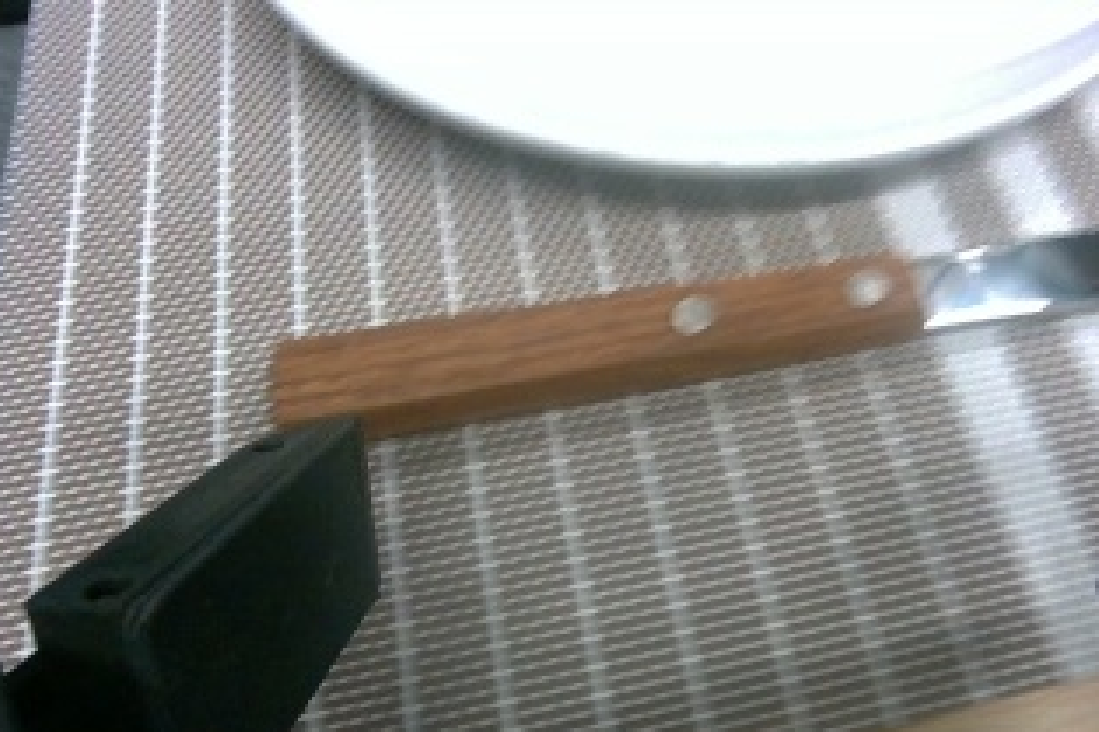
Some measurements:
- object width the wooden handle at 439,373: 0.015m.
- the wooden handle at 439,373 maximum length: 0.096m.
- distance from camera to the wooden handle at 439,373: 0.110m.
